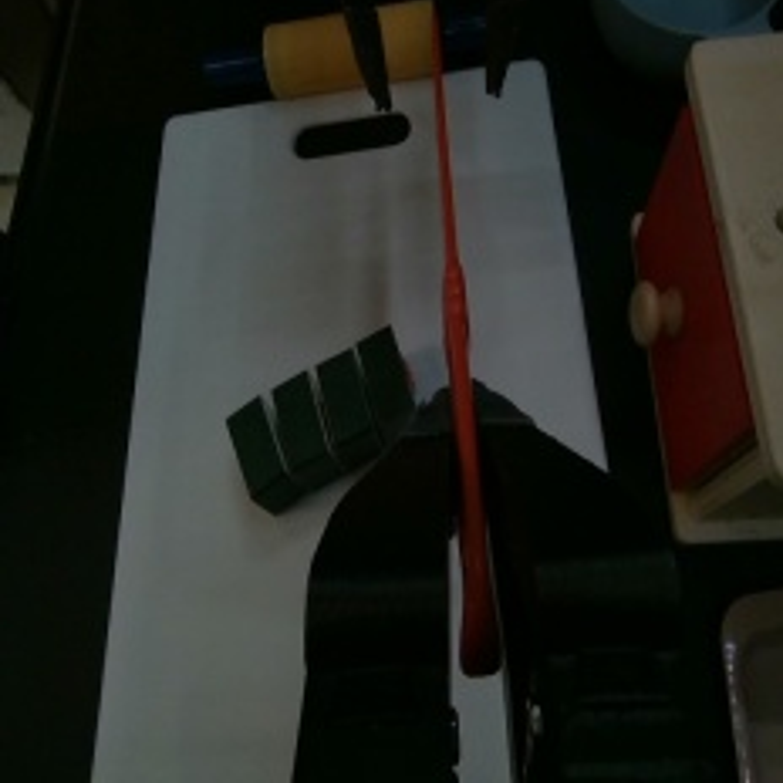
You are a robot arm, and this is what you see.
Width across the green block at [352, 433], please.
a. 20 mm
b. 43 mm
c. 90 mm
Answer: a. 20 mm
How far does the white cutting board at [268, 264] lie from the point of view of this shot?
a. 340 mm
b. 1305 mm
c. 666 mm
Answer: a. 340 mm
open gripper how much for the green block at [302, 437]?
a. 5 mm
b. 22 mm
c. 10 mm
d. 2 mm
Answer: b. 22 mm
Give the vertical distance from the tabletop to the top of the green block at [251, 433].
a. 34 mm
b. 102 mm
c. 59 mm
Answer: a. 34 mm
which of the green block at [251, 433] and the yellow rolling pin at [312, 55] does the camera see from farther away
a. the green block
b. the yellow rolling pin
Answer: b. the yellow rolling pin
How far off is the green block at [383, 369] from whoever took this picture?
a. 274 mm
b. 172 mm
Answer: a. 274 mm
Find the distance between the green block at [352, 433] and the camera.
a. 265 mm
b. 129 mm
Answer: a. 265 mm
